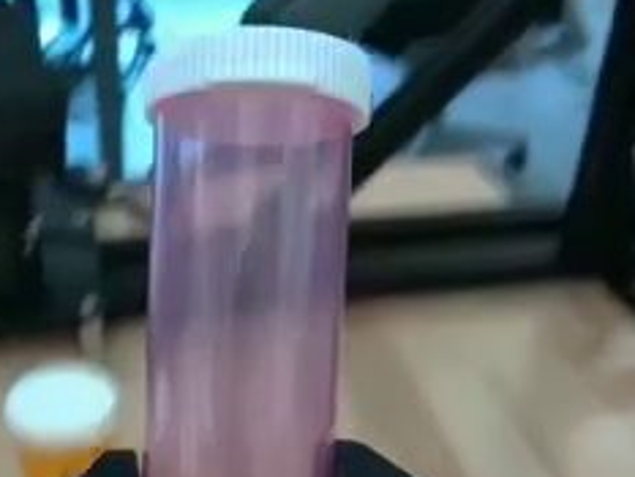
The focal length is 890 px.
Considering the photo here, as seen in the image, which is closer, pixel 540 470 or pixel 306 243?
pixel 306 243

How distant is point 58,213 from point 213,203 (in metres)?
0.482

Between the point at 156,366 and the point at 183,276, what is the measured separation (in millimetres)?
11

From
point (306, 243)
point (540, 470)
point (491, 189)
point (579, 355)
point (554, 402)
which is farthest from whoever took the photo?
point (491, 189)

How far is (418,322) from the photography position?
20.63 inches

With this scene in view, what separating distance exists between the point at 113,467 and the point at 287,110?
4.3cm

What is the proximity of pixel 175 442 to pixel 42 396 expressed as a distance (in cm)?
26.6

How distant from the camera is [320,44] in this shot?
0.098m

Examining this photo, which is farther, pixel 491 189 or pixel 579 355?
pixel 491 189

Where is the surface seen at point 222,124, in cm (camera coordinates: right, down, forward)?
(-1.1, -1.2, 9.6)

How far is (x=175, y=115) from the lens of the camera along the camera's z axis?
0.319ft

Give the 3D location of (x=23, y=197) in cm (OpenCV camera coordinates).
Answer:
(-16.1, -2.3, 46.7)

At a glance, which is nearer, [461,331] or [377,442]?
[377,442]

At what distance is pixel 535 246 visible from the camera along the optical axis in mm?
584

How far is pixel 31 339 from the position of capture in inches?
18.81

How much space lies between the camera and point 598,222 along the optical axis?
566 millimetres

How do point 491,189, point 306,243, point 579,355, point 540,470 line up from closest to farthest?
point 306,243 → point 540,470 → point 579,355 → point 491,189

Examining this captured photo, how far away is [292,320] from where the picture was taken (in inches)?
3.78

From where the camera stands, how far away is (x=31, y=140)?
44.2 cm

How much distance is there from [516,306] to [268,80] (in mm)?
473

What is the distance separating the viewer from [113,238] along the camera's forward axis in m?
0.548

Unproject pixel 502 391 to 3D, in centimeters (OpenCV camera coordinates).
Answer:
(9.2, 7.9, 47.4)

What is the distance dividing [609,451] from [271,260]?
38.4 cm
